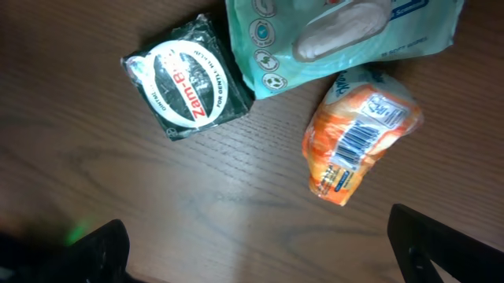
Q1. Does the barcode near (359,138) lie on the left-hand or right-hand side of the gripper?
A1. Right

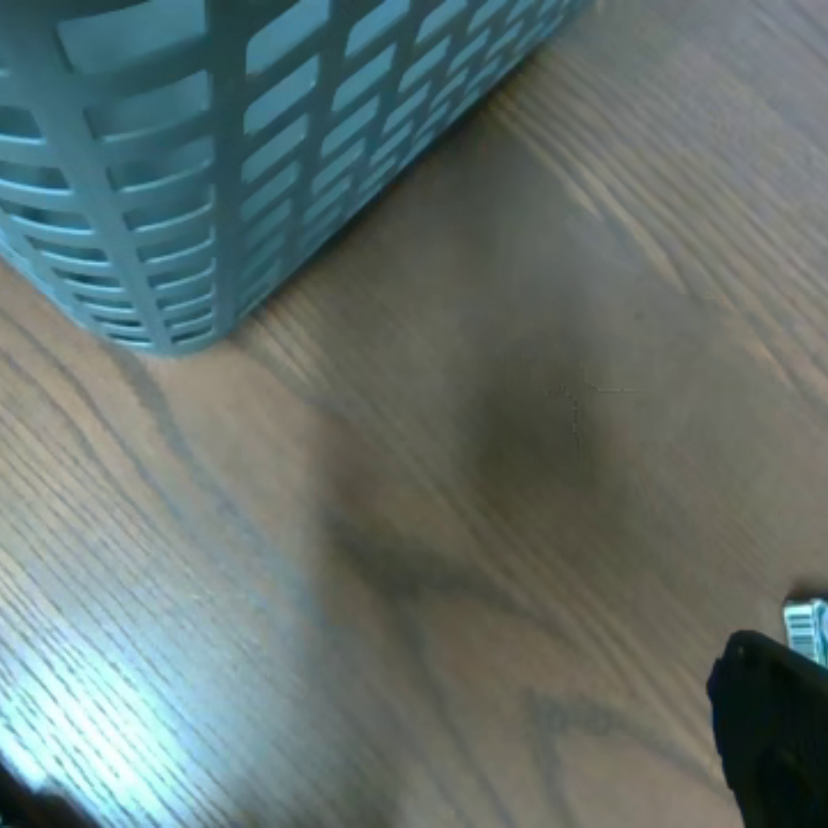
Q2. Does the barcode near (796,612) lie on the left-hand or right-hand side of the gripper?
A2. Right

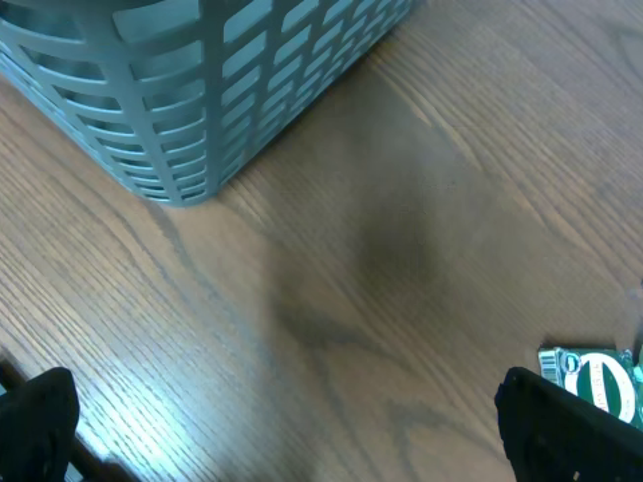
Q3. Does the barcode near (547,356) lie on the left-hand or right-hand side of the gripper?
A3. Right

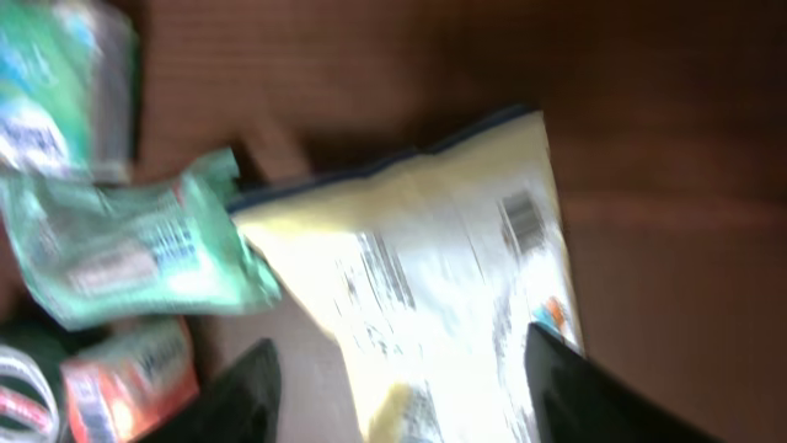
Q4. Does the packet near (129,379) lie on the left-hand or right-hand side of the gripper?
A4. Left

